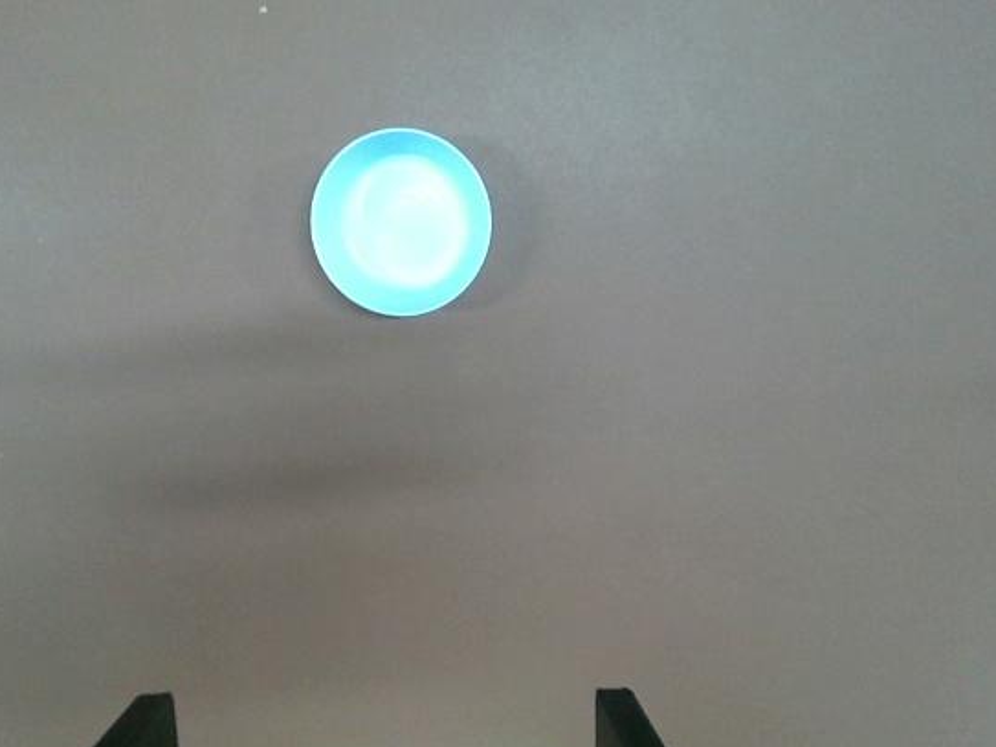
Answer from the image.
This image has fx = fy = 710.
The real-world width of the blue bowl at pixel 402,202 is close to twelve centimetres.
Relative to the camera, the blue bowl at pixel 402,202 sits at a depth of fifty centimetres.
